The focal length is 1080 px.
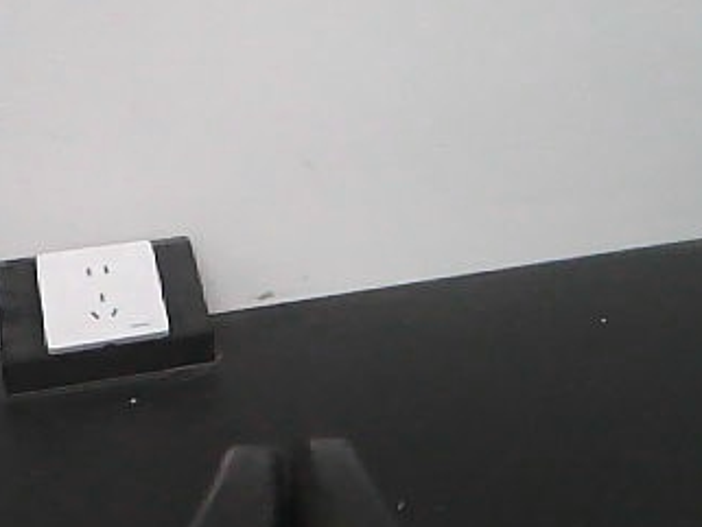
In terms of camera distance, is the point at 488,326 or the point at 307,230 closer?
the point at 488,326

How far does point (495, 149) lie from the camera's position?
2.860 feet

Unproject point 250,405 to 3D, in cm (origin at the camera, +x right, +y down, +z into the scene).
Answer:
(-6.5, 9.2, 69.4)

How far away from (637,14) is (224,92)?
335 mm

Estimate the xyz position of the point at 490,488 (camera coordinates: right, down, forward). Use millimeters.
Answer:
(75, 122, 593)

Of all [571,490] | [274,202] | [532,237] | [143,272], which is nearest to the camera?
[571,490]

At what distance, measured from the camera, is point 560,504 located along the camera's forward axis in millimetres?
576

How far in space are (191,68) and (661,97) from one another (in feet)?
1.275

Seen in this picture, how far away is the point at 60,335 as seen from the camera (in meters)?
0.732

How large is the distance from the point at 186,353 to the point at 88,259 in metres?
0.105

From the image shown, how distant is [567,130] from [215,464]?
426 mm

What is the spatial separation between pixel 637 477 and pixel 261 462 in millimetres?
517

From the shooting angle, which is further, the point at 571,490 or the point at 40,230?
the point at 40,230

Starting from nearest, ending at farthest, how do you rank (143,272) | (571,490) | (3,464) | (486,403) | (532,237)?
(571,490) → (3,464) → (486,403) → (143,272) → (532,237)

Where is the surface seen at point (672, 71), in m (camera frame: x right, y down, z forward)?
(0.260, -0.157, 0.894)

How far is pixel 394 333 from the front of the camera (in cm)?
78.9

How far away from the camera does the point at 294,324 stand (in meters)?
0.816

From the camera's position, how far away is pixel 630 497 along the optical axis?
580 millimetres

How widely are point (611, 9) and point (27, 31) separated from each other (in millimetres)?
447

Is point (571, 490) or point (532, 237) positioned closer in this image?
point (571, 490)

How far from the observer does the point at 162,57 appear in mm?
769

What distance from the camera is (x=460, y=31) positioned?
829 mm

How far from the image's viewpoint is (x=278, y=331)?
2.636ft
